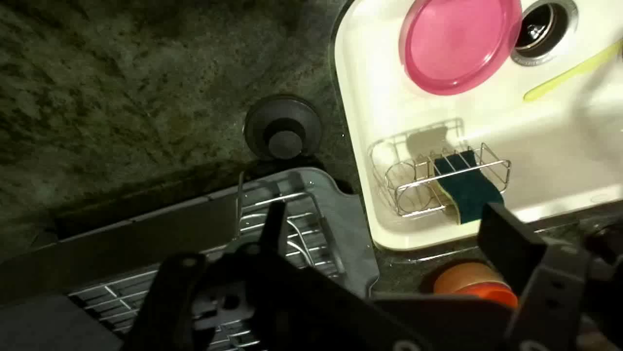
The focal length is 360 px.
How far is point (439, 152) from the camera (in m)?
0.696
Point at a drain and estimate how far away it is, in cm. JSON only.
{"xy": [550, 17], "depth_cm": 58.1}
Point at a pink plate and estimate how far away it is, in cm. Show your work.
Position in the image: (459, 33)
Edge pixels: (399, 47), (513, 47)
Apparent size = 513 - 399 = 114 px
Actual size ≈ 19.0 cm
Distance = focal length · actual size / apparent size = 360 · 19.0 / 114 = 60.0 cm
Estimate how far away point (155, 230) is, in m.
0.365
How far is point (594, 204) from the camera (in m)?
0.575
